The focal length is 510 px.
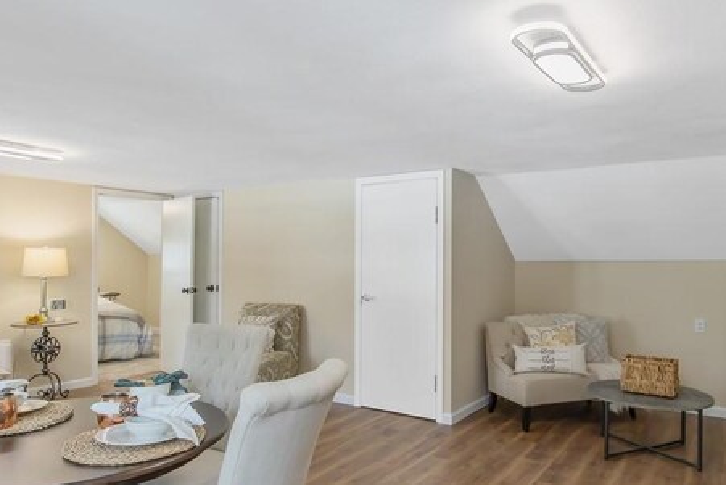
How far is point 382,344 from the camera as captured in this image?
445 centimetres

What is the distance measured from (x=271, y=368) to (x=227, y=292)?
143cm

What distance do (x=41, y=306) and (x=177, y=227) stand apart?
58.5 inches

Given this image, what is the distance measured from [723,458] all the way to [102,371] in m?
6.13

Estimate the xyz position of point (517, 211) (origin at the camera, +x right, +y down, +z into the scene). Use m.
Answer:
(1.43, -0.28, 4.69)

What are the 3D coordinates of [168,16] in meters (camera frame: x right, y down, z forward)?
(-0.63, -0.74, 1.78)

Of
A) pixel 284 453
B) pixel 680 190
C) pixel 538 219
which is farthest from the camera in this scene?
pixel 538 219

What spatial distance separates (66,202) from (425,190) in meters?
3.64

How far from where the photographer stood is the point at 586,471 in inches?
122

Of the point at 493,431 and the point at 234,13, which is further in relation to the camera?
the point at 493,431

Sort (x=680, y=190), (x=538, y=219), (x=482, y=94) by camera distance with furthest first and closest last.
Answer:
(x=538, y=219)
(x=680, y=190)
(x=482, y=94)

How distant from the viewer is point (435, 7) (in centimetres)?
163

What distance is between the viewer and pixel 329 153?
3762 millimetres

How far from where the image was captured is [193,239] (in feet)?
19.1

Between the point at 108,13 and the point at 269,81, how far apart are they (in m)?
0.70

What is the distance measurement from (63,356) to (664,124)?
18.3ft

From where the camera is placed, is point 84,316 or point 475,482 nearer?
point 475,482

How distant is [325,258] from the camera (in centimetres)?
491

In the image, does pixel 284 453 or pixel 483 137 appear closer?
pixel 284 453

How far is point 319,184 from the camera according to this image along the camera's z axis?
498 cm

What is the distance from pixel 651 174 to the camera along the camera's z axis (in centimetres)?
378

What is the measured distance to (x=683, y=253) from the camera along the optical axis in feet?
14.2

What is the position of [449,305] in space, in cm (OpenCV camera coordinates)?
(70, 51, 407)
